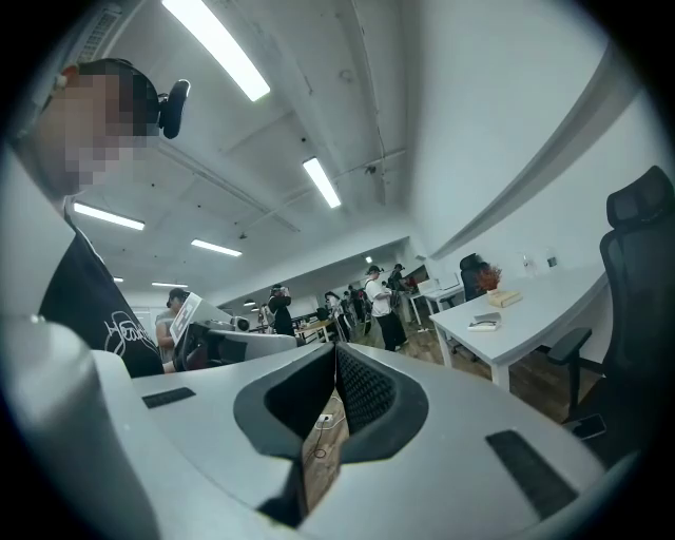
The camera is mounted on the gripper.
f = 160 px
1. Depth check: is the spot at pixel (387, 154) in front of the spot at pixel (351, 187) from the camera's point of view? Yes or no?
Yes
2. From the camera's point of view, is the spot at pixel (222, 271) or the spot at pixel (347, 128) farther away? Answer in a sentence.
The spot at pixel (222, 271) sits farther back.
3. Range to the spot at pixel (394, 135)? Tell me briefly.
1.94 meters, roughly.
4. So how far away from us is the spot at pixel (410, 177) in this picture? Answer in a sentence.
It's 2.51 meters away.
